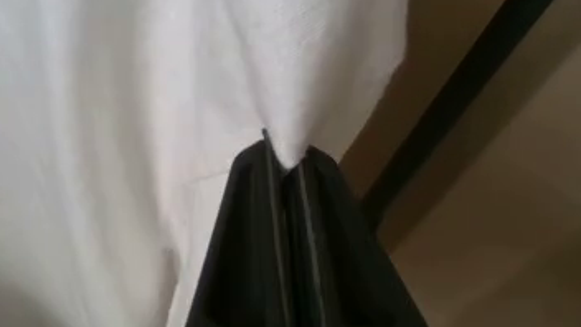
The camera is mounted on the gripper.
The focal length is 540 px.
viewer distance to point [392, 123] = 0.761 m
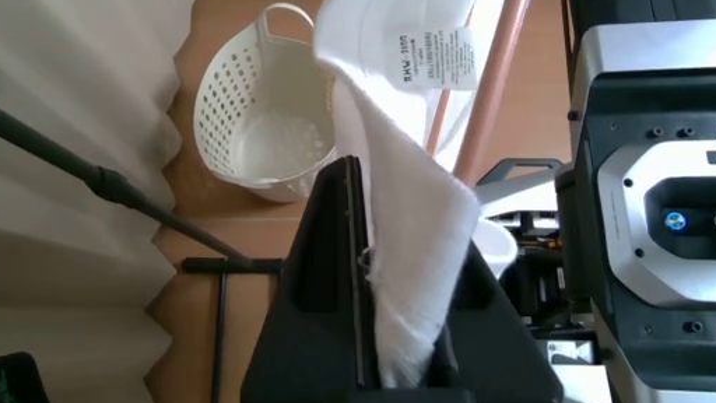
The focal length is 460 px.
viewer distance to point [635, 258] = 0.395 m
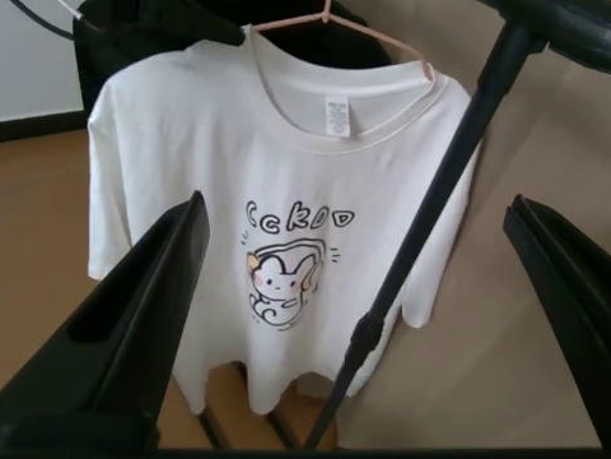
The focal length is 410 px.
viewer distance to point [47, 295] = 1.287 m
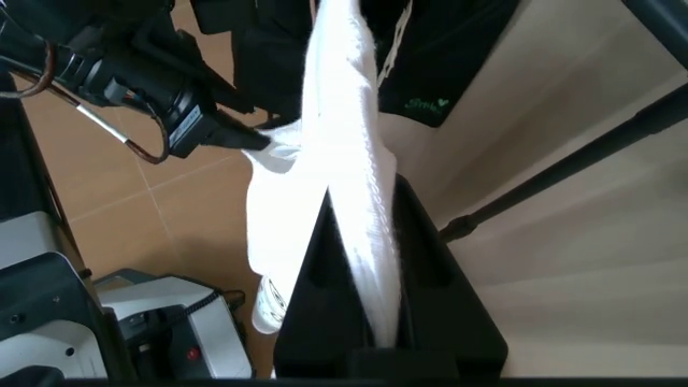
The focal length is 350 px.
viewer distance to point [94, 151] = 1.240 m
